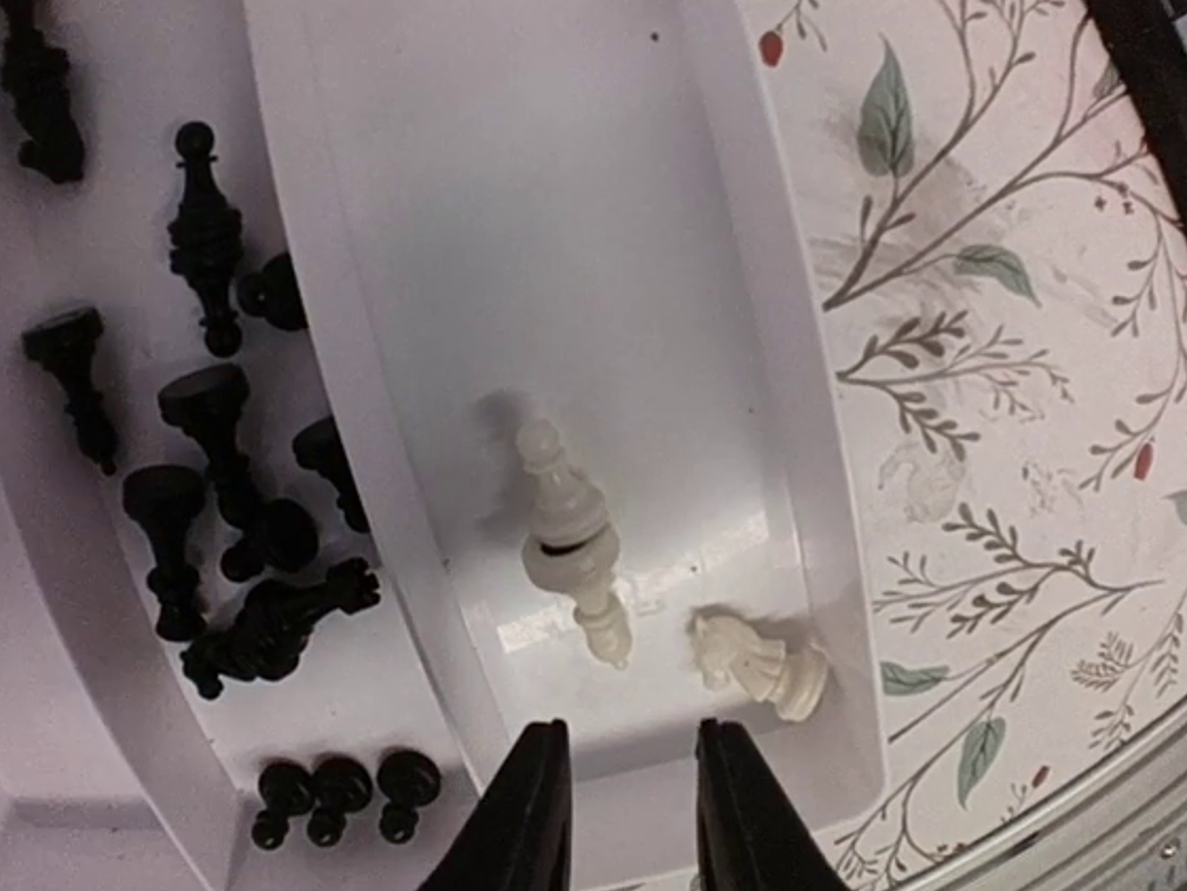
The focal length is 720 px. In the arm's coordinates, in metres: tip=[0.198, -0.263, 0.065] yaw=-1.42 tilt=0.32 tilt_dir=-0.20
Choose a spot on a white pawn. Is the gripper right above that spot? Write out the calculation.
White pawn: at (570, 553)
Spot straight below the gripper: (605, 591)
Gap right in the picture ≈ -0.007 m
Gap up in the picture ≈ 0.011 m
Picture right, in the arm's axes = (cos(yaw), sin(yaw)) = (cos(-1.42), sin(-1.42)) = (0.150, -0.989)
Picture up, in the arm's axes = (-sin(yaw), cos(yaw)) = (0.989, 0.150)
Move = gap right · picture right + gap up · picture up = -0.007 · (0.150, -0.989) + 0.011 · (0.989, 0.150) = (0.010, 0.009) m
New position = tip + move = (0.198, -0.263) + (0.010, 0.009) = (0.208, -0.254) m
Distance to move = √(0.010² + 0.009²) = 0.013 m
Lined up (within 0.02 m)? 0.013 < 0.02, so yes
